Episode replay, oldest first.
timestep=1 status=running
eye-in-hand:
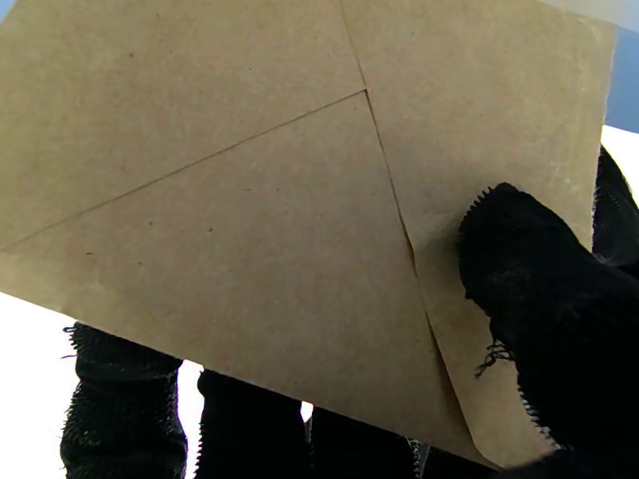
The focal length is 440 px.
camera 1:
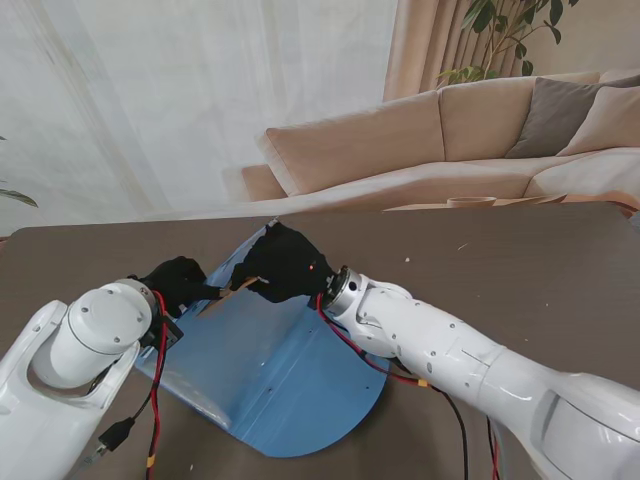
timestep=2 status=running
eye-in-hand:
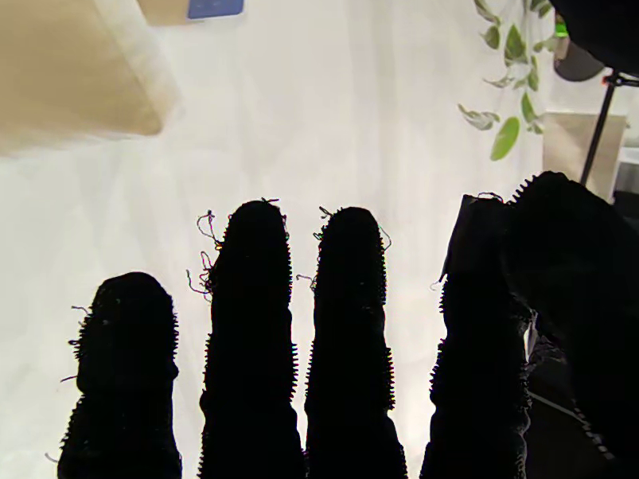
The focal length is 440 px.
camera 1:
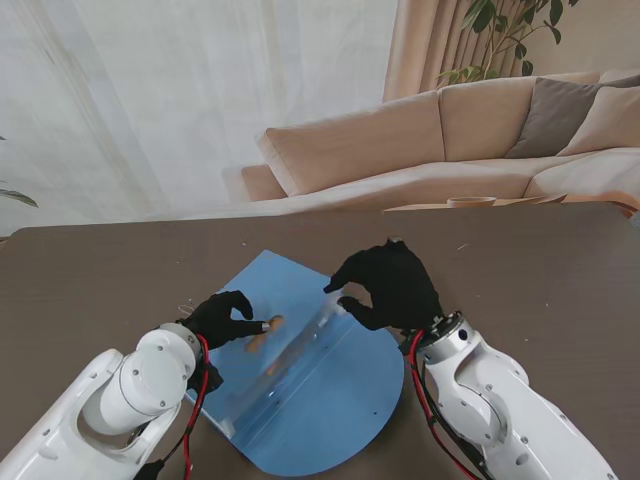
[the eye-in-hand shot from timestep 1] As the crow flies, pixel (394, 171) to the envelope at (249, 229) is 36 mm.
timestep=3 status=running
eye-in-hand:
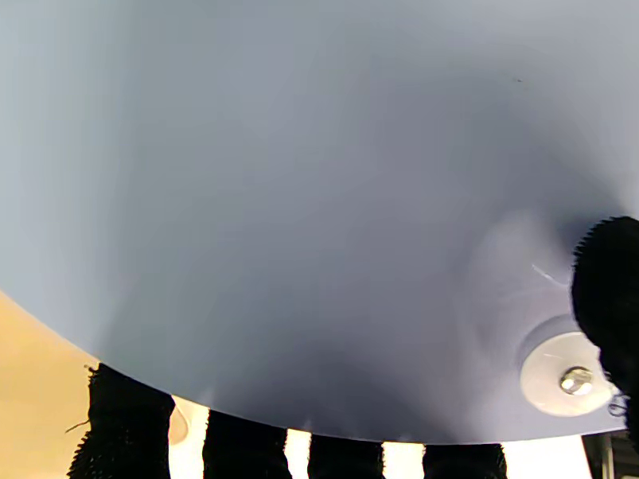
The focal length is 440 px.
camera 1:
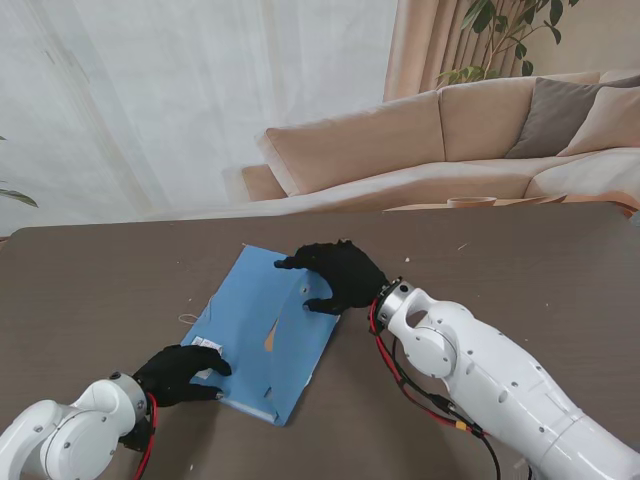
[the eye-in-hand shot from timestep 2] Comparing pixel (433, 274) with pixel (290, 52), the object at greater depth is pixel (433, 274).
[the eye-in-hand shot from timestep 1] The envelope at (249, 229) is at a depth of 90 mm.
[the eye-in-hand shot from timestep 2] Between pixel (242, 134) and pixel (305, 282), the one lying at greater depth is pixel (305, 282).
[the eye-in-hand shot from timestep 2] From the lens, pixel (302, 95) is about 542 mm away.
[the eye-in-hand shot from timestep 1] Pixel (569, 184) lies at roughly 108 mm from the camera.
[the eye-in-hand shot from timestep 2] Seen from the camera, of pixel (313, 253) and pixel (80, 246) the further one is pixel (313, 253).
